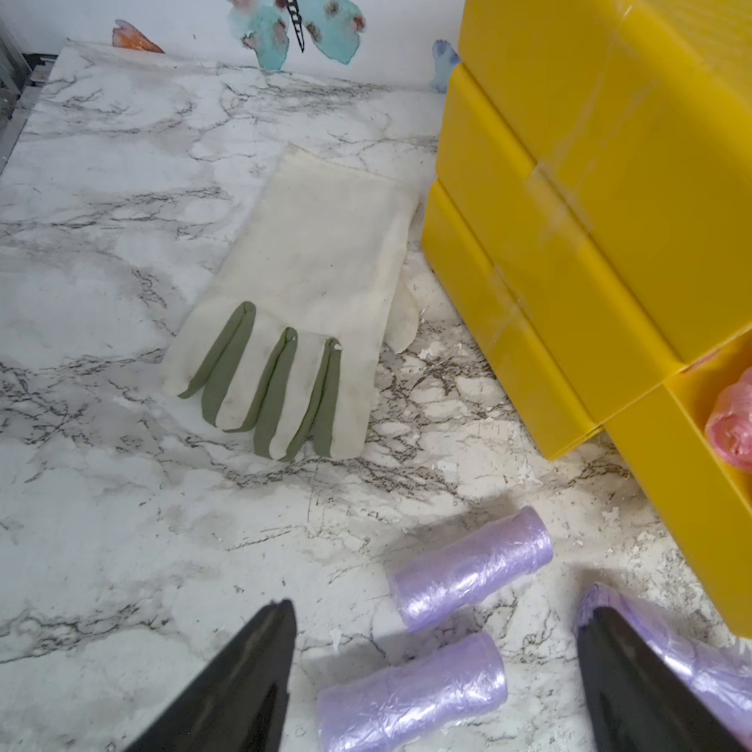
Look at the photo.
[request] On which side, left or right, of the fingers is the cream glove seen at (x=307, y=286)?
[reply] Left.
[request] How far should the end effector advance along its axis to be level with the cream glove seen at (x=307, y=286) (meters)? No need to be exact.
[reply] Roughly 0.27 m.
